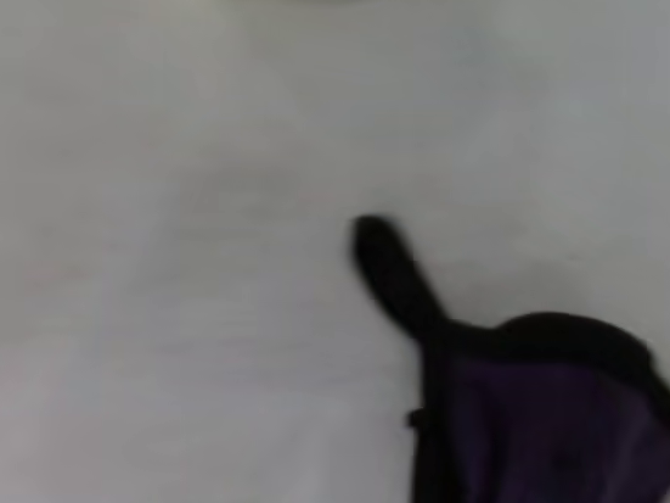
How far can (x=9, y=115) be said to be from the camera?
0.232 metres

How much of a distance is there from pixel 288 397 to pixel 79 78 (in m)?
0.121

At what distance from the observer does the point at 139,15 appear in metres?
0.241

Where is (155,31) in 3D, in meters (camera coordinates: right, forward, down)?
(-0.058, 0.241, -0.072)

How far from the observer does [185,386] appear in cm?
22.7

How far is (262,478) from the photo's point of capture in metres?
0.224

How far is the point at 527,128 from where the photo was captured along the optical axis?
9.84 inches

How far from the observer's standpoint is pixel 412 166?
0.802 ft

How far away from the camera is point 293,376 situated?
230 millimetres

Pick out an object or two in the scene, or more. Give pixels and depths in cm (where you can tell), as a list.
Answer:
- strap (392,272)
- rag (553,436)
- bare counter (129,313): 22.9 cm

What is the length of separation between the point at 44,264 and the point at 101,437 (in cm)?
5.6

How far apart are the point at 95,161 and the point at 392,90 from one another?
100mm

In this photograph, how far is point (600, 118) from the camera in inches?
9.98

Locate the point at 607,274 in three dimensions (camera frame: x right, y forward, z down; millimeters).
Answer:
(90, 244, 8)

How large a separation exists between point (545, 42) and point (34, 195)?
0.178 m
